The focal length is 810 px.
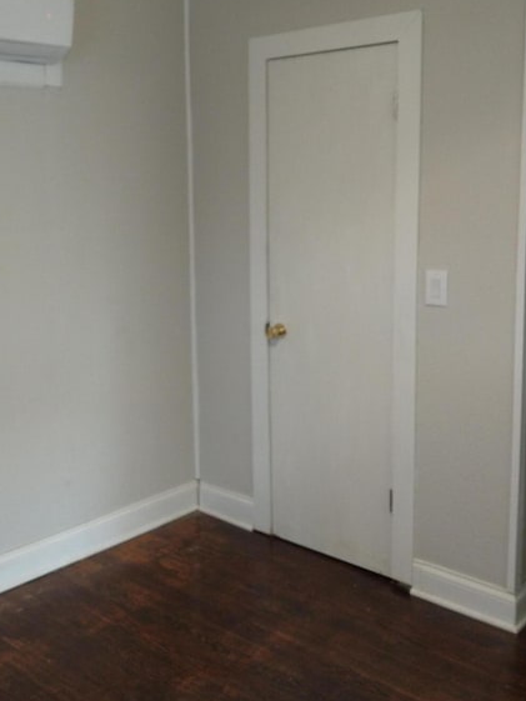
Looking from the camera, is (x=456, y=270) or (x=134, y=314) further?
(x=134, y=314)

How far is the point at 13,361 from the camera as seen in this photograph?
2901mm

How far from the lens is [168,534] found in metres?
3.47

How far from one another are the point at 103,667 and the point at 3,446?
852 millimetres

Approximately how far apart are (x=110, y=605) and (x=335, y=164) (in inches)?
70.0

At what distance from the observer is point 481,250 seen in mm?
2641

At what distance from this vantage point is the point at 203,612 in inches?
113

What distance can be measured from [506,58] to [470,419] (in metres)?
1.16

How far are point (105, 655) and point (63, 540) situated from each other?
652mm

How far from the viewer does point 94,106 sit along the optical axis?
9.92 ft

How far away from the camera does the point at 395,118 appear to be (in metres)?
2.77

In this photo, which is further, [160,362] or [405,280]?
[160,362]

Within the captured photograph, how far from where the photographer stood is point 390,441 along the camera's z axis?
3.00 m

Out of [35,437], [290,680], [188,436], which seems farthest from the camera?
[188,436]

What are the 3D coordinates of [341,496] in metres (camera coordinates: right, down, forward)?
(0.30, 0.56, 3.19)

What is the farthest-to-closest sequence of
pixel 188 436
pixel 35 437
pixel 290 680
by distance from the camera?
pixel 188 436
pixel 35 437
pixel 290 680

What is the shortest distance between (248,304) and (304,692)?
150 cm

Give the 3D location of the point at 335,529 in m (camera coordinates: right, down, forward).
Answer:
(0.28, 0.69, 3.23)

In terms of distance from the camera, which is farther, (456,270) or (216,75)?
(216,75)

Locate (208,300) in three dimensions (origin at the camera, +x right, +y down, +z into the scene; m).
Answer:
(-0.24, -0.22, 3.50)

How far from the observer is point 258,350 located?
3.34 m

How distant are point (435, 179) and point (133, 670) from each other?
1.84m

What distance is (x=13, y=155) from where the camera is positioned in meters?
2.79
